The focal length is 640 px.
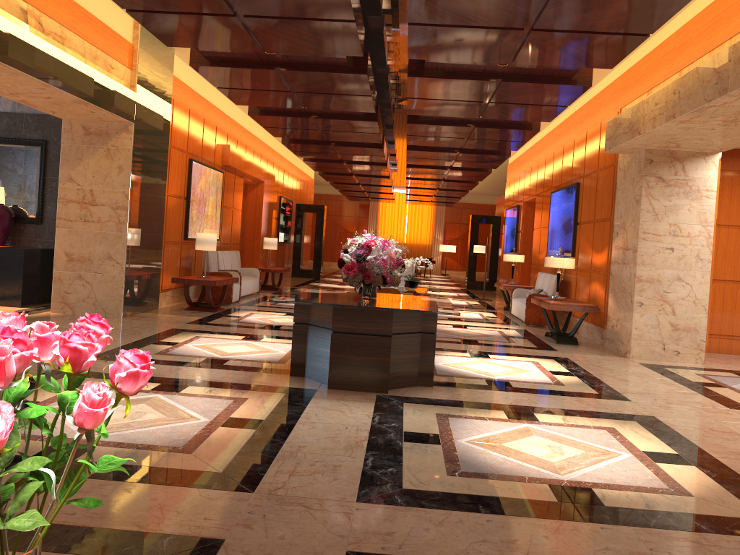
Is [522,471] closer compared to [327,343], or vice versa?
[522,471]

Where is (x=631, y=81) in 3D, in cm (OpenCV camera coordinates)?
(364, -237, 890)

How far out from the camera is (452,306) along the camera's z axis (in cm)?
581

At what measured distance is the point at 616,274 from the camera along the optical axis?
29.7 feet

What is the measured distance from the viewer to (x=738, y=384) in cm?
698

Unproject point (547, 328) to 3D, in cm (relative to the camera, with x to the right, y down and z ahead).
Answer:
(311, 134, 1124)

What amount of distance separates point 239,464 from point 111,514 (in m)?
0.83

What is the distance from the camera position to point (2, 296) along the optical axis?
9.37 m

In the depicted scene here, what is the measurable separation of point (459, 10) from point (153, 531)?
178 inches

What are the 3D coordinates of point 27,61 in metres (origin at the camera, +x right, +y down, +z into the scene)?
(-3.43, -1.91, 6.40)

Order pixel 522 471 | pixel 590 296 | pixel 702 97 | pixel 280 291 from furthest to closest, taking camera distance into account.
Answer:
pixel 280 291 → pixel 590 296 → pixel 702 97 → pixel 522 471

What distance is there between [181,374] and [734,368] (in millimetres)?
6782

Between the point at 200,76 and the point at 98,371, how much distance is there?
7684 millimetres

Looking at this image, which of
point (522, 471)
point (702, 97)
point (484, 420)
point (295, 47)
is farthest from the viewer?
point (295, 47)

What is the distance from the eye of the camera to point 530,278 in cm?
1649

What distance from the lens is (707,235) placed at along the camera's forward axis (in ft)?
27.1

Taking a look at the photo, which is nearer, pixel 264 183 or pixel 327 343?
pixel 327 343

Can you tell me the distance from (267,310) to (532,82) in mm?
5989

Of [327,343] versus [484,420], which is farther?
[327,343]

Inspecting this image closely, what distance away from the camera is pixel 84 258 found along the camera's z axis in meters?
9.02

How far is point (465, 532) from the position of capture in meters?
2.86

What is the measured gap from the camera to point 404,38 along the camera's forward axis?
8943 mm

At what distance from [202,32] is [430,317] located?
365cm
